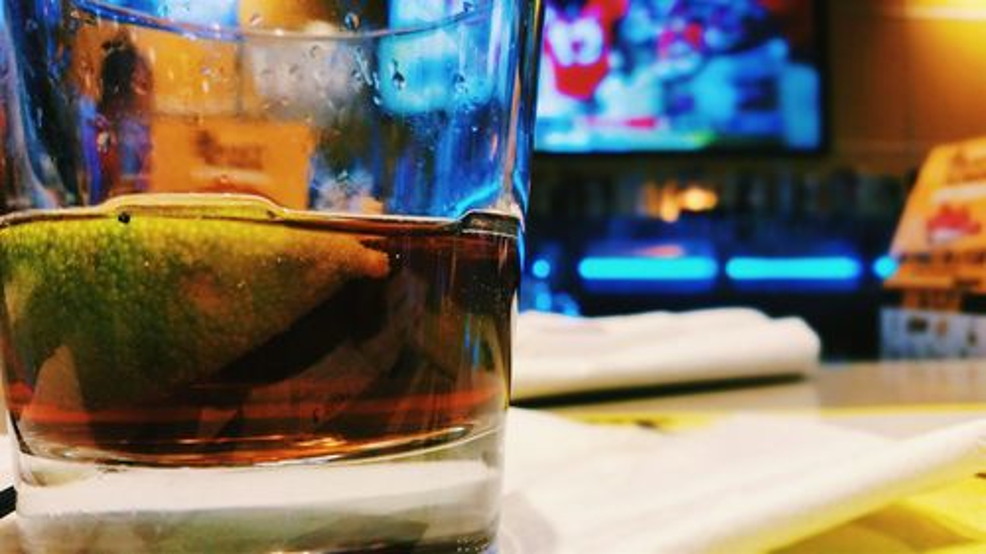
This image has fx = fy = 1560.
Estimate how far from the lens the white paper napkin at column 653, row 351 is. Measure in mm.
691 mm.
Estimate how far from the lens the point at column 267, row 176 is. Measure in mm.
430 mm.
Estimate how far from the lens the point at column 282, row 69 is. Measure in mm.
427 mm.
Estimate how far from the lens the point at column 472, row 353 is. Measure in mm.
426 mm.
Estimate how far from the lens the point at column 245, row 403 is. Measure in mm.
403 mm.
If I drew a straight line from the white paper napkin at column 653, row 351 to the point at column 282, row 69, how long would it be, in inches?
Estimated: 12.1 in.
